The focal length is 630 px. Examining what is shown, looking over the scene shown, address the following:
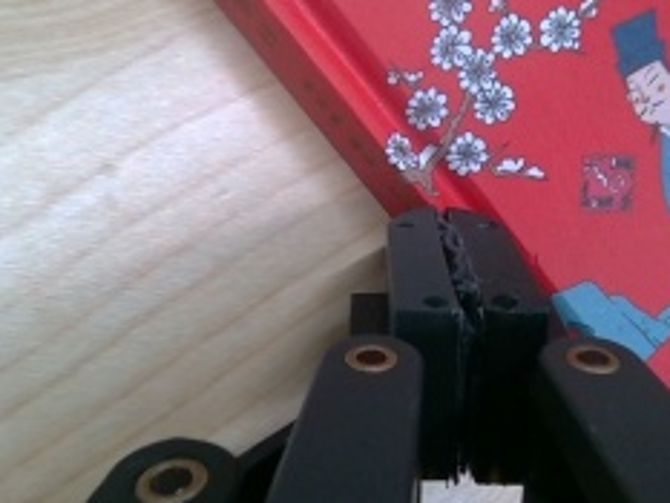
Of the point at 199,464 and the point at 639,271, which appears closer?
the point at 199,464

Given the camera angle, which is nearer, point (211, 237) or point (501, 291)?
point (501, 291)

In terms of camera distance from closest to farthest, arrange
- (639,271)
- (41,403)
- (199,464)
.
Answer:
(199,464), (41,403), (639,271)

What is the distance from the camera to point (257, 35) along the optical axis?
0.317ft

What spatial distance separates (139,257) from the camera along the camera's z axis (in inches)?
3.64

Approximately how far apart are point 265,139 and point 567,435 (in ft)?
0.221

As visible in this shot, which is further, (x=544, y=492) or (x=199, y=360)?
(x=199, y=360)

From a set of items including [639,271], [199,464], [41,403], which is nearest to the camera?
[199,464]

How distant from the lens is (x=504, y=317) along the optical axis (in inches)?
2.86

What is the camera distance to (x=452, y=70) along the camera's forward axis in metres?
0.096

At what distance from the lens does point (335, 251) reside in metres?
0.106

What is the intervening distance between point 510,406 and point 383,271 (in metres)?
0.038

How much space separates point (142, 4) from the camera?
0.101 m

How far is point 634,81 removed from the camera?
0.099m

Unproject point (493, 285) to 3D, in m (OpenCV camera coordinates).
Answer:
(0.020, 0.004, 0.078)

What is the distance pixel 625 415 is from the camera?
59mm

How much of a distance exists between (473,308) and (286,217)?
0.039 metres

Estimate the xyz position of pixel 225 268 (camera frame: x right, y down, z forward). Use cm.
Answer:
(-1.7, 0.3, 9.7)

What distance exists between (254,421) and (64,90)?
56 millimetres

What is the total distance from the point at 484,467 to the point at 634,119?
63 mm

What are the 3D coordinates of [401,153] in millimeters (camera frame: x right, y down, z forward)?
(10, -15, 94)

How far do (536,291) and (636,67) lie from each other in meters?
0.049

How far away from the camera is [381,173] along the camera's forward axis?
9.6cm
